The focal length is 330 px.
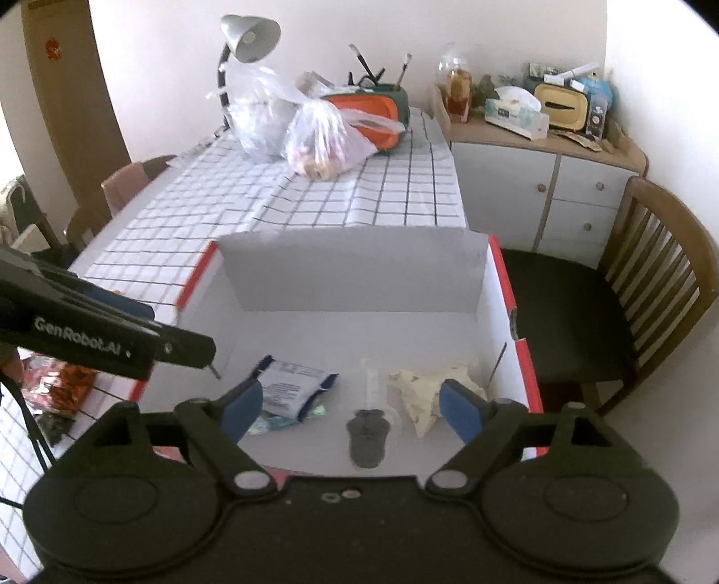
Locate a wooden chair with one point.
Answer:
(651, 279)

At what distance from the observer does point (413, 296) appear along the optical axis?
0.346m

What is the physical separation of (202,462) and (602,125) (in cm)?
110.4

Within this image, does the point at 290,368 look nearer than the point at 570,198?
Yes

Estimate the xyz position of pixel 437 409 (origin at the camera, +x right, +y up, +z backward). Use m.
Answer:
(0.066, -0.082, -0.251)

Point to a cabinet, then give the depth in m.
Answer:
[544, 179], 0.708 m

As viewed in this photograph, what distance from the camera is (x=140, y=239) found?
54.7cm

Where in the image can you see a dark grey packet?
(369, 438)

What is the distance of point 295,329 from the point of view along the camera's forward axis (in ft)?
1.189

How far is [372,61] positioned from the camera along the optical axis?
2.692 feet

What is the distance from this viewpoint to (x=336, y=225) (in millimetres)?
499

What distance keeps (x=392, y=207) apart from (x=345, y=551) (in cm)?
51.9

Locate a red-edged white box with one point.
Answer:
(503, 287)

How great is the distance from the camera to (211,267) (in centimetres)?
30.5

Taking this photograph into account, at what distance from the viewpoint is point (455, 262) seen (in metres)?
0.308

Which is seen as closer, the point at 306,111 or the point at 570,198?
the point at 306,111

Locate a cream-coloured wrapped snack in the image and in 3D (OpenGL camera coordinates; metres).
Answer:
[420, 395], at (0.052, -0.072, -0.256)

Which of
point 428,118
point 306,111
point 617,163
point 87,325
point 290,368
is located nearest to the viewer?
point 87,325

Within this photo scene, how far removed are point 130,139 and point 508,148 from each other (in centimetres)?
140.5

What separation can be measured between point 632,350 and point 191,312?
91.9cm

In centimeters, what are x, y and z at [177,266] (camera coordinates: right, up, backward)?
(-27.5, 6.1, -46.9)

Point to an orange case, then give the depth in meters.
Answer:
(370, 108), 0.574 meters

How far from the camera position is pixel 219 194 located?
0.623 meters
